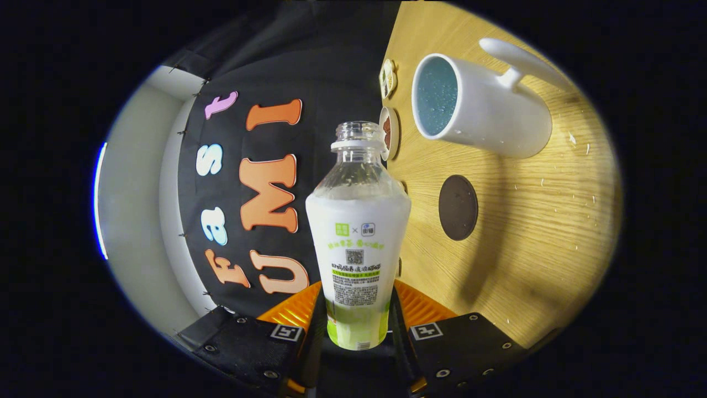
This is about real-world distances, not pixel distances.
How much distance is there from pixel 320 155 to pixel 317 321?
70.0 cm

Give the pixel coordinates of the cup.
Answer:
(475,105)

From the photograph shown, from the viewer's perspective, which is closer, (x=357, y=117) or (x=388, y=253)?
(x=388, y=253)

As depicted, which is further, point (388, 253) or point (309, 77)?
point (309, 77)

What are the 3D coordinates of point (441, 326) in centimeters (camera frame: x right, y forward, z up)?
(4.1, 6.3, -6.9)

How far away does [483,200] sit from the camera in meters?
0.168

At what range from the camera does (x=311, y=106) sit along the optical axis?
0.674 m

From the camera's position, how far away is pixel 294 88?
2.170ft

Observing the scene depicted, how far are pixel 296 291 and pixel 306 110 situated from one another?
3.241ft

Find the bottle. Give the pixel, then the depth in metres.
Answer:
(358,243), 0.085 metres

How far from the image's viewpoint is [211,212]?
0.732 metres

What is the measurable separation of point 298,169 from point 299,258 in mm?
440

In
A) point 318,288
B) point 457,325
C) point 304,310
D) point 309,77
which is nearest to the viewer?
point 457,325

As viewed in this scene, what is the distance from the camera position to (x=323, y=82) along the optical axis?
662 mm

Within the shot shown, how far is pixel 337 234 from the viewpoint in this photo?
0.085 metres

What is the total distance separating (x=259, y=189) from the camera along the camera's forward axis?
27.41 inches

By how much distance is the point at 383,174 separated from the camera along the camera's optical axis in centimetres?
9.5

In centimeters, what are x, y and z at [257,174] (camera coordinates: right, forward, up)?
(-43.8, 68.9, 15.8)

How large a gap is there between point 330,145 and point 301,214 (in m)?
0.348
